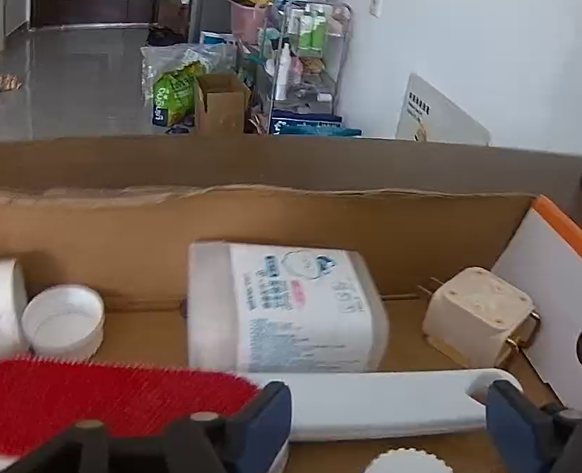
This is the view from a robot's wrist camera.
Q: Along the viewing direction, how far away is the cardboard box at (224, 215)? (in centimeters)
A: 24.1
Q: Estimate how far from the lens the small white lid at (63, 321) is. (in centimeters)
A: 22.4
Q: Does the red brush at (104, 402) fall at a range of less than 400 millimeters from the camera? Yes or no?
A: yes
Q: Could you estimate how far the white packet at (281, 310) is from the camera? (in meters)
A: 0.207
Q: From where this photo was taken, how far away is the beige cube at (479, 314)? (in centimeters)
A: 23.6
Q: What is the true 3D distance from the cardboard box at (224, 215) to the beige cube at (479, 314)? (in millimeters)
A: 127
